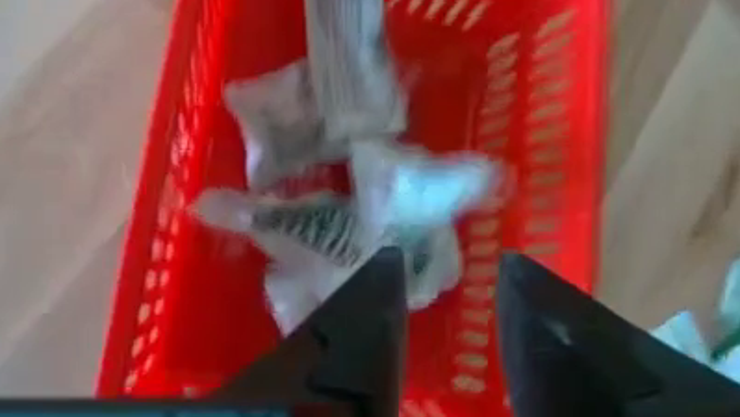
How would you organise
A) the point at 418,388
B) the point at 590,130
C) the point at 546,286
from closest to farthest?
the point at 546,286 < the point at 590,130 < the point at 418,388

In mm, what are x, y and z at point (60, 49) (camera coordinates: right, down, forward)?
(-87, -45, 171)

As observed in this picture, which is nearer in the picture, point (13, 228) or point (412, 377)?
point (13, 228)

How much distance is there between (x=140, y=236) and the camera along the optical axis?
12.2cm

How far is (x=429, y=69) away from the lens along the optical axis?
0.21 m

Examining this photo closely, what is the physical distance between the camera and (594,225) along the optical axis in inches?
6.23

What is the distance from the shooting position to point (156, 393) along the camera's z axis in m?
0.16

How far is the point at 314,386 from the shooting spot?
0.06m

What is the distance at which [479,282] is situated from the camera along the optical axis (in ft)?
0.63

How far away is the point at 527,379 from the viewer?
0.09 metres

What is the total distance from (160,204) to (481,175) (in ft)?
0.29

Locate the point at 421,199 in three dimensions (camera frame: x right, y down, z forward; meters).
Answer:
(0.015, -0.003, 0.169)

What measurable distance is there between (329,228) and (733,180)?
0.19m

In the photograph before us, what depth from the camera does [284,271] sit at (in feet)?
0.59

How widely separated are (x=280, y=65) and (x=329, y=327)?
5.15 inches

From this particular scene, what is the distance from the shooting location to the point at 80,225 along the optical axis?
0.17m

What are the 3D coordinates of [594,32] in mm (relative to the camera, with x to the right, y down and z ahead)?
(65, -51, 167)

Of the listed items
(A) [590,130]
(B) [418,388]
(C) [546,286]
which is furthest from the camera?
(B) [418,388]

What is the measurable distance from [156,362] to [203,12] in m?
0.09

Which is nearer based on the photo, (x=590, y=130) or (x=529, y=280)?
(x=529, y=280)

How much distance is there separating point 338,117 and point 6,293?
0.10 metres

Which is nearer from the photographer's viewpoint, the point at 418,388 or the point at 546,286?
the point at 546,286
